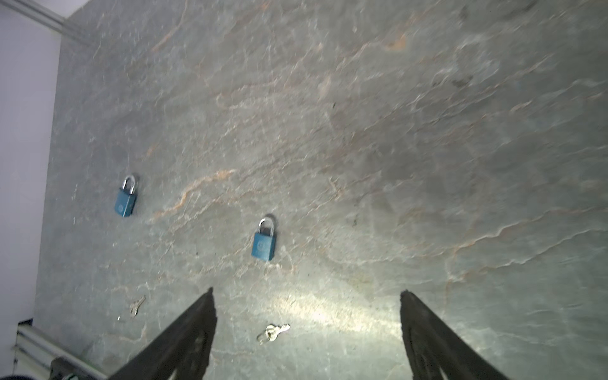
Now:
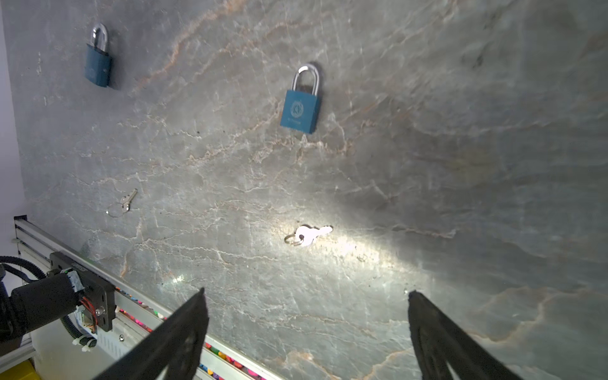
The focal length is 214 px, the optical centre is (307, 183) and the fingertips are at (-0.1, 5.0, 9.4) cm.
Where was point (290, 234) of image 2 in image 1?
[261, 332]
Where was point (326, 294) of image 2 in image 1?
out of view
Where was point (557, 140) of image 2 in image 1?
[398, 268]
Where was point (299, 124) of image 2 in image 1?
[262, 255]
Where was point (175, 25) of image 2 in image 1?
[184, 181]
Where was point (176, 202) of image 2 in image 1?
[177, 307]
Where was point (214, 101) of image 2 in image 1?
[209, 232]
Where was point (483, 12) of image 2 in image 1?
[352, 197]
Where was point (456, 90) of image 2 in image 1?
[347, 237]
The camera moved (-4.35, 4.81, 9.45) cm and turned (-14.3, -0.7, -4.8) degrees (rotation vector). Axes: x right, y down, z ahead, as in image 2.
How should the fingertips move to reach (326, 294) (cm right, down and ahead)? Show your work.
Same point in image 1: out of view, so can't triangulate
Estimated depth ~ 16.5 cm
Right of the camera ~ 1.4 cm
Down from the camera ~ 8.1 cm
Offset = (right, down, depth) - fingertips = (1.4, 8.1, 16.5) - (-0.1, 5.0, 9.4) = (1.5, 3.1, 7.1) cm
Would the fingertips close on that exact spot? no
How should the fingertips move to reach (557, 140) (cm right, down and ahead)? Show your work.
Same point in image 1: (398, 268)
Lens distortion: small
Without the rotation = (398, 268) rotated by (14.3, 0.7, 4.8) degrees = (390, 218)
Disparity in x = 390 - 557 = -167 px
Pixels from centre = 390 - 307 = 83 px
Depth = (focal length * move right - pixels from centre * move ahead) / disparity = (214 * (-4.35) - 83 * 9.45) / (-167) = (-930.9 - 784.35) / (-167) = -1715.25 / (-167) = 10.3 cm
Right of the camera ~ 12.1 cm
Down from the camera ~ -1.9 cm
Offset = (right, down, depth) - fingertips = (12.1, -1.9, 10.3) - (-0.1, 5.0, 9.4) = (12.2, -6.9, 0.9) cm
Would the fingertips close on that exact spot? no
